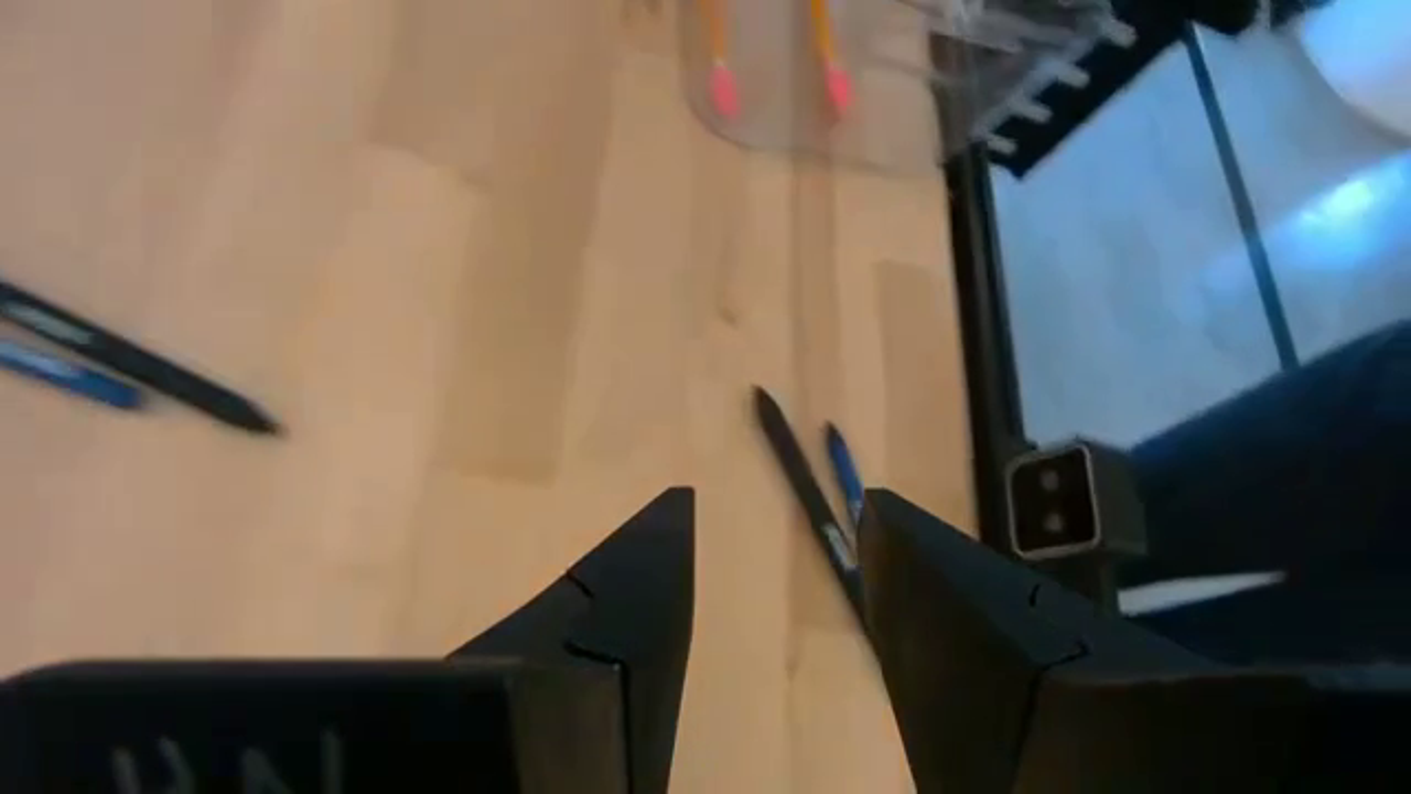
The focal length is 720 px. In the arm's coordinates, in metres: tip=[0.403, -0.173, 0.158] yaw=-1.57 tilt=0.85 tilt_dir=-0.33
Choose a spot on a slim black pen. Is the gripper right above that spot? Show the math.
Slim black pen: pixel (27, 309)
Going straight down, the gripper lands at: (578, 645)
Gap right in the picture ≈ -0.182 m
Gap up in the picture ≈ 0.090 m
Picture right, in the arm's axes = (cos(yaw), sin(yaw)) = (cos(-1.57), sin(-1.57)) = (0.001, -1.000)
Picture up, in the arm's axes = (-sin(yaw), cos(yaw)) = (1.000, 0.001)
Move = gap right × picture right + gap up × picture up = -0.182 × (0.001, -1.000) + 0.090 × (1.000, 0.001) = (0.090, 0.182) m
Target = tip + move = (0.403, -0.173) + (0.090, 0.182) = (0.493, 0.009) m
Length of the move = √(0.090² + 0.182²) = 0.203 m
Lined up (within 0.02 m)? 0.203 ≥ 0.02, so no
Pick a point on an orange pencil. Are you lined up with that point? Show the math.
Orange pencil: pixel (722, 89)
Going straight down, the gripper lands at: (578, 645)
Gap right in the picture ≈ 0.047 m
Gap up in the picture ≈ 0.270 m
Picture right, in the arm's axes = (cos(yaw), sin(yaw)) = (cos(-1.57), sin(-1.57)) = (0.001, -1.000)
Picture up, in the arm's axes = (-sin(yaw), cos(yaw)) = (1.000, 0.001)
Move = gap right × picture right + gap up × picture up = 0.047 × (0.001, -1.000) + 0.270 × (1.000, 0.001) = (0.270, -0.047) m
Target = tip + move = (0.403, -0.173) + (0.270, -0.047) = (0.673, -0.220) m
Length of the move = √(0.270² + (-0.047)²) = 0.274 m
Lined up (within 0.02 m)? 0.274 ≥ 0.02, so no
